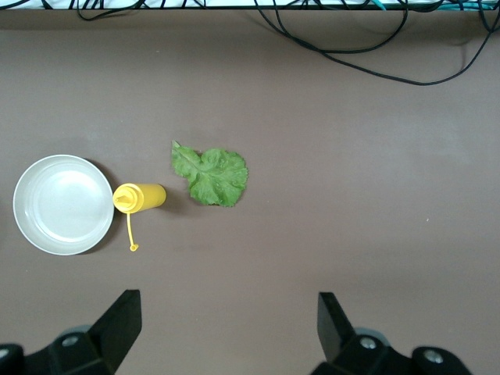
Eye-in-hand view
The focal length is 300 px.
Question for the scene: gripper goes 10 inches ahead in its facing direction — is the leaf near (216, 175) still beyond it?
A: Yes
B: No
A
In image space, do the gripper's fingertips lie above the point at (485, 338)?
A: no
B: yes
B
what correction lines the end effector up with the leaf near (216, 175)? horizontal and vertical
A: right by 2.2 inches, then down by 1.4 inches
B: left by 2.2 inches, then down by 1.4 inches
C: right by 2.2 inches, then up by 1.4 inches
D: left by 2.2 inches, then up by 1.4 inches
D
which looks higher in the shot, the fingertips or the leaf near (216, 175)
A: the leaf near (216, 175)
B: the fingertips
A
